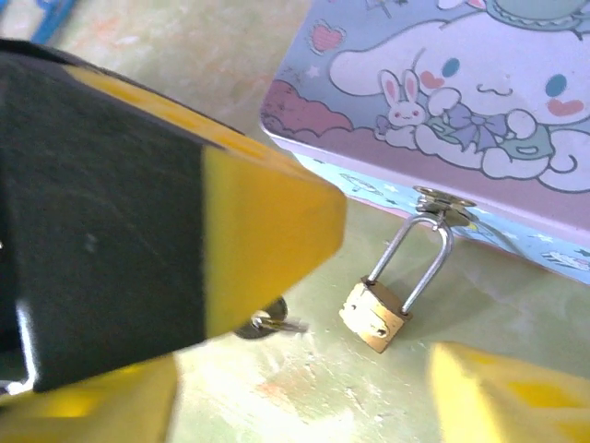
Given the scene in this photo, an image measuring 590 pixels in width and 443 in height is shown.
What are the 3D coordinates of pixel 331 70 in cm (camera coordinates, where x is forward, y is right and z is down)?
(15.4, 1.5, -6.5)

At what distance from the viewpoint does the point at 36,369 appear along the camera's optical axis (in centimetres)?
6.0

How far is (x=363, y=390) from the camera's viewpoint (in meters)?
0.184

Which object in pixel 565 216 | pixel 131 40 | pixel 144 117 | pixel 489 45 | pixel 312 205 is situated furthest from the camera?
pixel 131 40

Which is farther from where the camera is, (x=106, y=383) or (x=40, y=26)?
(x=40, y=26)

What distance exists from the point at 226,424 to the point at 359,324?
101 mm

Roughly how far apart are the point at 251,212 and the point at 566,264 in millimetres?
146

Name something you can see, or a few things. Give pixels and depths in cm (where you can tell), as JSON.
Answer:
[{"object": "tin", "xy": [346, 178]}, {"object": "key", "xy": [265, 323]}, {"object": "padlock", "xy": [373, 317], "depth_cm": 17.4}]

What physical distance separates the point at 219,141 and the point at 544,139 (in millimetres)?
108

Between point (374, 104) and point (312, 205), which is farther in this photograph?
point (374, 104)

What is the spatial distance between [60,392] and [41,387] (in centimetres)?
1.2

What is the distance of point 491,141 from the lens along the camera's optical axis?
0.122m

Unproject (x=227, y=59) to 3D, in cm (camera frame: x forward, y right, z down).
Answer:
(28.2, -5.5, -12.8)

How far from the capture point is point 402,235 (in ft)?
0.542

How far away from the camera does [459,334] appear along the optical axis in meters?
0.175

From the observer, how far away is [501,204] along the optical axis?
0.380 feet

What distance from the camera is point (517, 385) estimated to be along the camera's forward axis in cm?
7.1

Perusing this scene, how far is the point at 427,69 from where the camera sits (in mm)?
137
